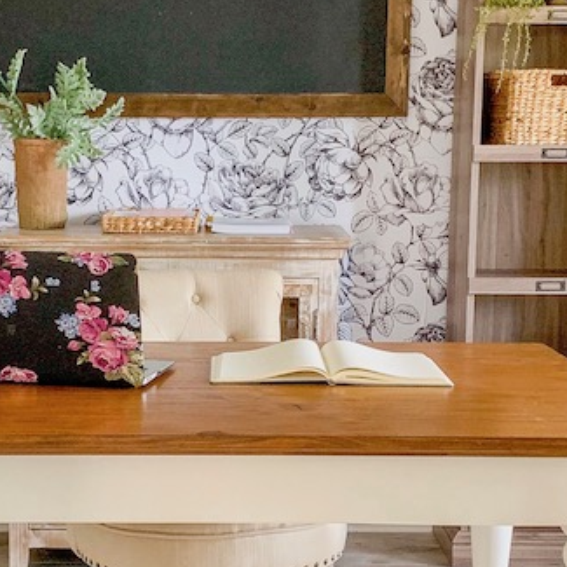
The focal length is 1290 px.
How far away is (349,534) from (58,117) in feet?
4.94

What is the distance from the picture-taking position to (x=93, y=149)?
3485mm

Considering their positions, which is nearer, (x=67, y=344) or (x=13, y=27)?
(x=67, y=344)

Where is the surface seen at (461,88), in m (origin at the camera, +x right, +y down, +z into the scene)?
(0.51, -0.56, 3.76)

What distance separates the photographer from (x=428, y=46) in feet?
12.6

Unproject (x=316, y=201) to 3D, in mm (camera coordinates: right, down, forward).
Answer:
(97, -244, 3865)

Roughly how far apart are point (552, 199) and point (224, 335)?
1515 millimetres

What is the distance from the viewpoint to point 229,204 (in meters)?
3.85

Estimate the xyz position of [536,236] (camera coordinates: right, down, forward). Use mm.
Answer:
(758, -140, 3944)

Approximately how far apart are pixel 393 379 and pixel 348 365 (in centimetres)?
8

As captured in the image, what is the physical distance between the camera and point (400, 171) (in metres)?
3.88

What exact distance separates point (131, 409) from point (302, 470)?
30 centimetres

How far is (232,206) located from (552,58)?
40.5 inches

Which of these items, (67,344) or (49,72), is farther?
(49,72)

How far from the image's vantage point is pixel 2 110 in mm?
3611

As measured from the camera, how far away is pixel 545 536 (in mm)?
3701

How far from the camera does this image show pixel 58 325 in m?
2.09

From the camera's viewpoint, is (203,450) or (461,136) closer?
(203,450)

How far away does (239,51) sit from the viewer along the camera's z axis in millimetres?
3792

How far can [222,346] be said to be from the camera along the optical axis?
8.26 feet

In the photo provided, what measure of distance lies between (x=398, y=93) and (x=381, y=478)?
83.2 inches
